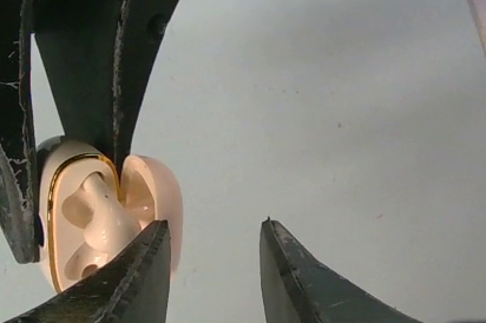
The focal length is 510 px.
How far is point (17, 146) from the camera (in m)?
0.140
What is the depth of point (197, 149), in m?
0.457
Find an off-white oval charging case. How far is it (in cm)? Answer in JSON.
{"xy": [102, 206], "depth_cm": 14.6}
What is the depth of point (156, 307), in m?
0.105
